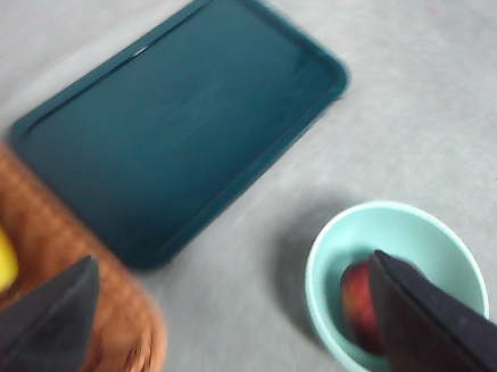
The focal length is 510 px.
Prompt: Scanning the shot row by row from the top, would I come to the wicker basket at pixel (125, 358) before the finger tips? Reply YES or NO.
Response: NO

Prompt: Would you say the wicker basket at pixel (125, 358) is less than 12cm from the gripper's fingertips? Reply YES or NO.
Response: NO

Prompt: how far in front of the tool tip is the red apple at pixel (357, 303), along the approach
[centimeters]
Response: 17.5cm

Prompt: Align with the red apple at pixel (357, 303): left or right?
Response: right

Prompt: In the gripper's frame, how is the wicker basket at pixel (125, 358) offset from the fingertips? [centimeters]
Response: left by 6.4cm, down by 14.7cm and forward by 12.9cm

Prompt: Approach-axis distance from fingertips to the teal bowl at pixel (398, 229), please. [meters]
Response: 0.224m

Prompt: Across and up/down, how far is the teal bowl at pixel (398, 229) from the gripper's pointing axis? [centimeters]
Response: right by 11.7cm and down by 11.8cm

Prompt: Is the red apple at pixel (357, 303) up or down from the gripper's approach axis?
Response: down

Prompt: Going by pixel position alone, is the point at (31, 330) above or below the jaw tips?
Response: below

